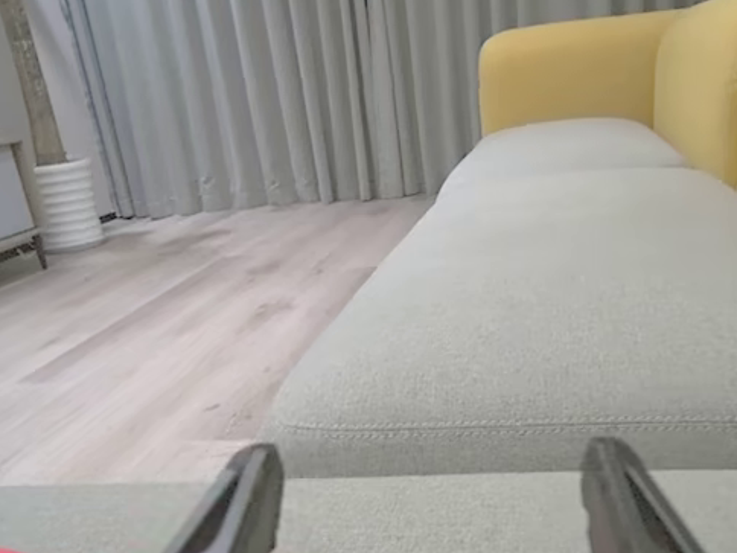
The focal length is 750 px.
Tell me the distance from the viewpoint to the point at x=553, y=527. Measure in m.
0.33 metres

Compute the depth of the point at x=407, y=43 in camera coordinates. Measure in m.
3.62 metres

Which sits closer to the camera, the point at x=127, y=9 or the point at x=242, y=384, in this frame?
the point at x=242, y=384

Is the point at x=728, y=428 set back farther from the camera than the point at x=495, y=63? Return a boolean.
false

